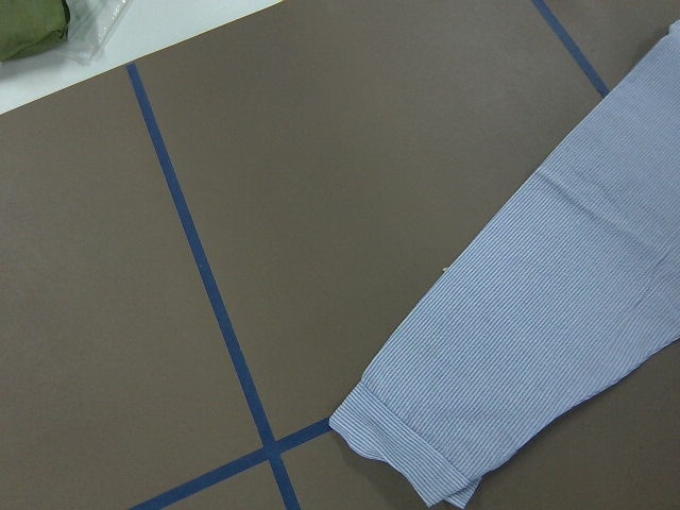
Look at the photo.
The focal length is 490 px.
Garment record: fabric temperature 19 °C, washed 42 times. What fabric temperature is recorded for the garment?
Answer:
19 °C
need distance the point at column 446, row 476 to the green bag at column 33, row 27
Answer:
About 66.4 centimeters.
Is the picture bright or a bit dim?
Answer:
A bit dim.
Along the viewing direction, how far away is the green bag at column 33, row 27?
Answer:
Estimated at 58.7 centimeters.
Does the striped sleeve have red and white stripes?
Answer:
No, blue and white stripes.
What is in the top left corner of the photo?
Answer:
It is a dark green item, apparently fabric, next to some clear plastic.
